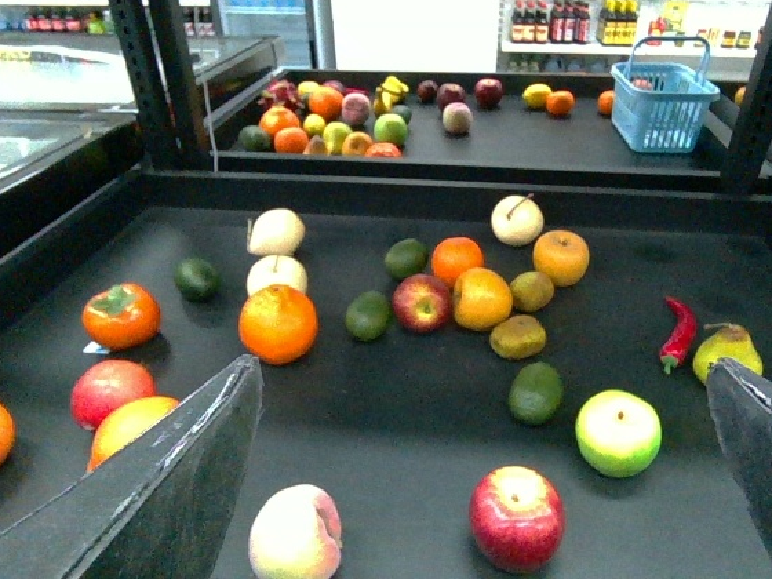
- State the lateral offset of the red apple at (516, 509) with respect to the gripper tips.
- Right: 5.7 centimetres
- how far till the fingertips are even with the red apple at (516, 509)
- 21.1 centimetres
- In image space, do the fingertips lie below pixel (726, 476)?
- No
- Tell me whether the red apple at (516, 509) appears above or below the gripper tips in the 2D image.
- Below
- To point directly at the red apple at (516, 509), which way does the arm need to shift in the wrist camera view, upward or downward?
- Down
